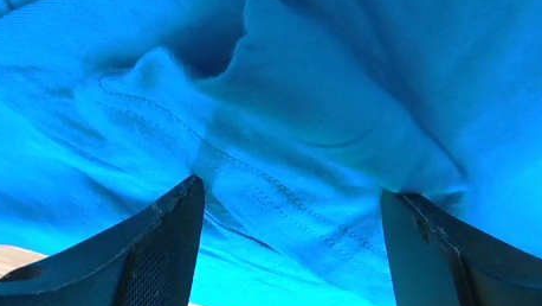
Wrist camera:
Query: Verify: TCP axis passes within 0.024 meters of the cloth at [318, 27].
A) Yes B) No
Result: B) No
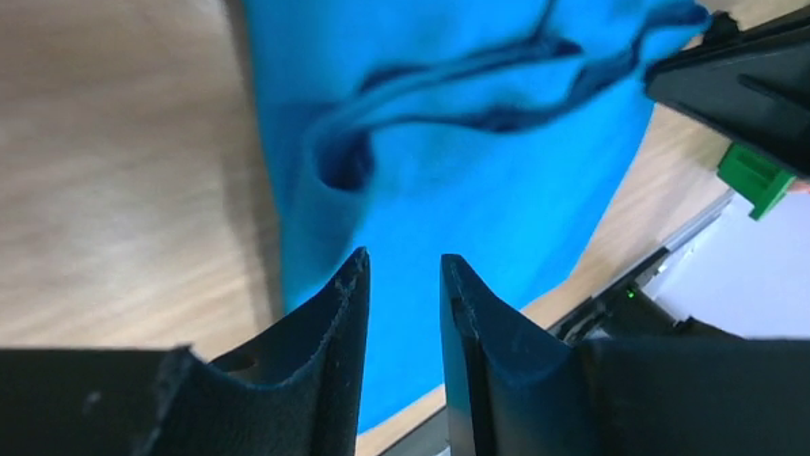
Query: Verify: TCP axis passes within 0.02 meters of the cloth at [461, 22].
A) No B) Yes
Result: A) No
